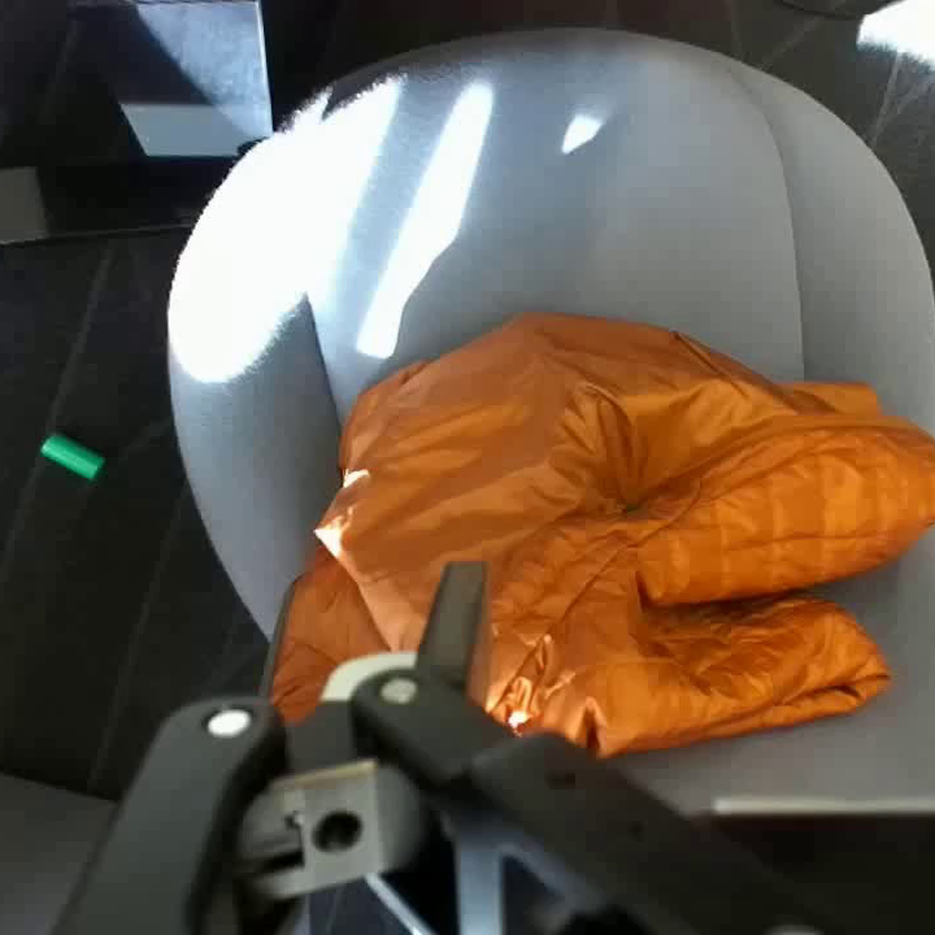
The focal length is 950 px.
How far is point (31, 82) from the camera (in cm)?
109.9
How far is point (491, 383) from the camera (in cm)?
73.8
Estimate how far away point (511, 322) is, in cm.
80.0
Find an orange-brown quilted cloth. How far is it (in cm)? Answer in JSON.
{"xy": [665, 488], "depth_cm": 72.3}
